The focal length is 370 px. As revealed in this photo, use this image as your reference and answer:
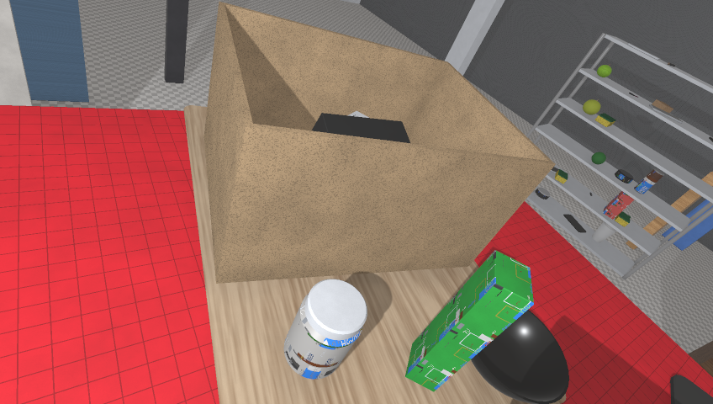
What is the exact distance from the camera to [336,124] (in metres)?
0.460

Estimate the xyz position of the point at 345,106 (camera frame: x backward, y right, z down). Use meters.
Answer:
(-0.673, -0.021, -0.173)

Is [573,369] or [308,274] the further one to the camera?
[573,369]

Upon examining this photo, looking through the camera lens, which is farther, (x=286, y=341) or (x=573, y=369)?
(x=573, y=369)

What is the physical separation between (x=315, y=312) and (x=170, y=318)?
168 millimetres

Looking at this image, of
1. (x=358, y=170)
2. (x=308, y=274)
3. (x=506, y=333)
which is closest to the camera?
(x=358, y=170)

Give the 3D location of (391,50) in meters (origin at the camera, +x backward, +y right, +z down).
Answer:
(-0.625, 0.059, -0.254)

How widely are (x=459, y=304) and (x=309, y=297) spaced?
15.3 centimetres

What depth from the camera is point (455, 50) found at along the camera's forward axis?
8.658 feet

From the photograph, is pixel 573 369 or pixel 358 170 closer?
pixel 358 170

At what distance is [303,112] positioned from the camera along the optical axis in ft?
2.147

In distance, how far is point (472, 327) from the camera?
35.8cm

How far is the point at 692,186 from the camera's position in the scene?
1695mm

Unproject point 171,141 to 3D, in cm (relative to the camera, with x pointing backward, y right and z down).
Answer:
(-59.7, -29.8, -9.7)

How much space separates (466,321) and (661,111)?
2.012 metres

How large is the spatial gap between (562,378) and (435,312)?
171mm

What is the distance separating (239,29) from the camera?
52.5 cm

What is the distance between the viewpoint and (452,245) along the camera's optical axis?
555 millimetres

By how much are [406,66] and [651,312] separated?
1.961 meters

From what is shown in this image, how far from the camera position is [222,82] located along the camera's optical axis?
0.443 meters

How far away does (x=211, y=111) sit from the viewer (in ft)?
1.771

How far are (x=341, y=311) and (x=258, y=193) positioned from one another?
13.9cm

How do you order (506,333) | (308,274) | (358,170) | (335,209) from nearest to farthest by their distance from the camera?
(358,170) → (335,209) → (308,274) → (506,333)
